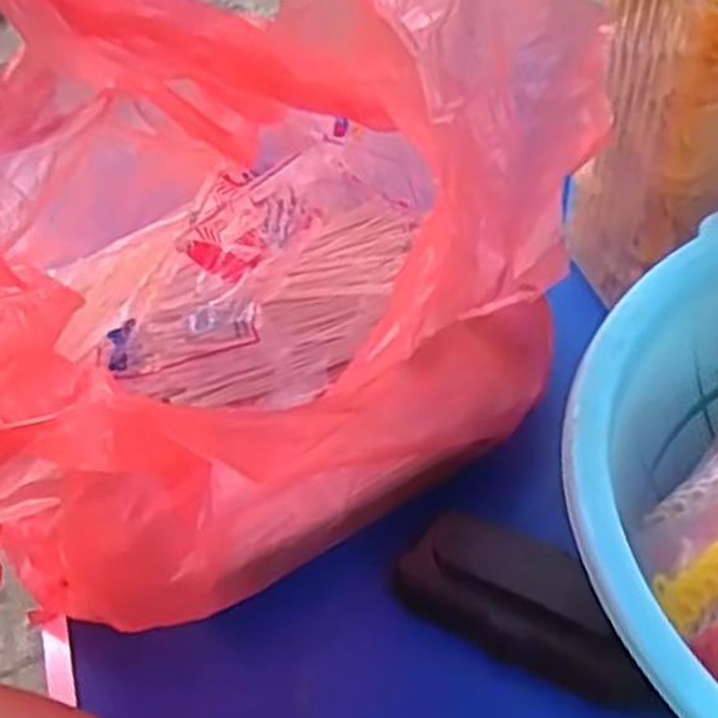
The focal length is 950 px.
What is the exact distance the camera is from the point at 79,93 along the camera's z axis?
40.1 cm

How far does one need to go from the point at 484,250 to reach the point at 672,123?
20.9cm

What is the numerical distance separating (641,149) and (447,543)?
0.20 m

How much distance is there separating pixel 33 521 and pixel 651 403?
261 millimetres

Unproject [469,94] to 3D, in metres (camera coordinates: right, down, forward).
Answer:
(0.026, -0.062, 0.239)

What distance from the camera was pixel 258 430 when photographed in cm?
27.5

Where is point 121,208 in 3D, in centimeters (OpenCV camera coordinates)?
(-12.0, -7.5, 48.4)

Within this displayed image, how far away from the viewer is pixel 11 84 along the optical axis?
396mm

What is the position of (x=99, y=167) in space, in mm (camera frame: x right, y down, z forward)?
(-122, -89, 453)

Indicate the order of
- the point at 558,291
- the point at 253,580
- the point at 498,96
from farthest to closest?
the point at 558,291
the point at 253,580
the point at 498,96

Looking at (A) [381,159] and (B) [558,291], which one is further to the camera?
(B) [558,291]

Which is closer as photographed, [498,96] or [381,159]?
[498,96]

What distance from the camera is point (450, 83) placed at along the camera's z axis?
24.0 centimetres

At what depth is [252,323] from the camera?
14.20 inches

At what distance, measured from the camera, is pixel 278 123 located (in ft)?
1.49

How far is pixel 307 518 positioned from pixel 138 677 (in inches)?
3.92

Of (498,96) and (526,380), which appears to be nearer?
(498,96)

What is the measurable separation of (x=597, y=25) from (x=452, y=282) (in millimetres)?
68

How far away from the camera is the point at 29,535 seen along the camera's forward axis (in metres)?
0.40

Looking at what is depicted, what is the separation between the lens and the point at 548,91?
0.24 m

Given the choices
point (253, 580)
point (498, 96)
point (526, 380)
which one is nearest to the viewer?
point (498, 96)

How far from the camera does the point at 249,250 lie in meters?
0.40

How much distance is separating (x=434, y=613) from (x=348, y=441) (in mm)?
98
